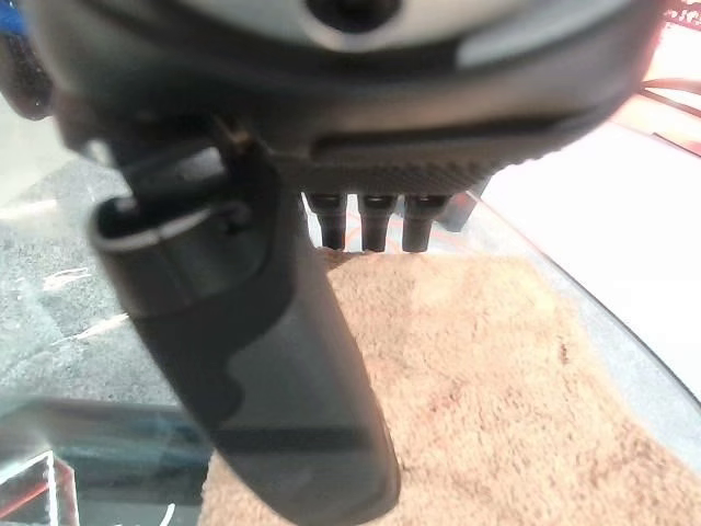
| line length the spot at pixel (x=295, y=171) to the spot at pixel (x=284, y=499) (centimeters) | 7.6 |
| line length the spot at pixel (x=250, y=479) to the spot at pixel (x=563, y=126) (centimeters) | 9.1 |
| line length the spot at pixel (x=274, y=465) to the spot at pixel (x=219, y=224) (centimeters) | 5.4 |
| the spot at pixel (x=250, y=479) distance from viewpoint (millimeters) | 72 |
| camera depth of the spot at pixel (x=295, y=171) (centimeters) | 6.4 |
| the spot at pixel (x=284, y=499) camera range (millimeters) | 80 |
